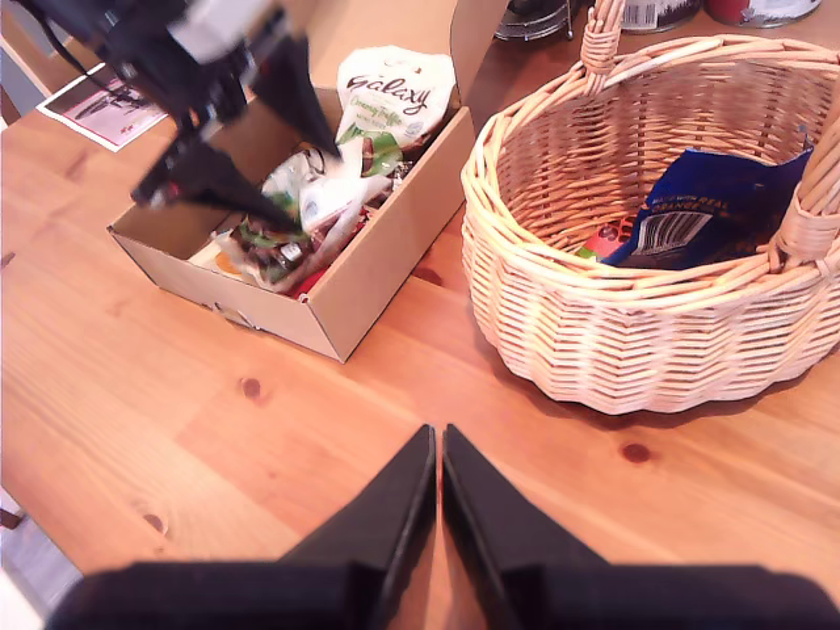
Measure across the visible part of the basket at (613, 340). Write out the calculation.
True span: about 20.4 cm
Edge pixels: (651, 46), (651, 410)
Span in pixels = 410 - 46 = 364 px
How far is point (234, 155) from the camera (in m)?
0.51
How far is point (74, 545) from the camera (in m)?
0.36
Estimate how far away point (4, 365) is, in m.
0.47
